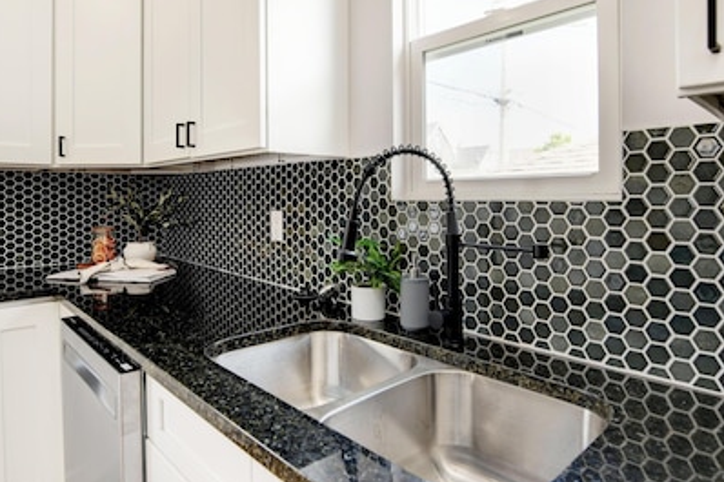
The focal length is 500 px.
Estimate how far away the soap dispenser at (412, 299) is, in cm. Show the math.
Edges: (413, 267), (413, 332)
Actual size ≈ 16.3 cm
Apparent size = 332 − 267 = 65 px
Depth = focal length × actual size ÷ apparent size = 500 × 16.3 ÷ 65 = 125.4 cm
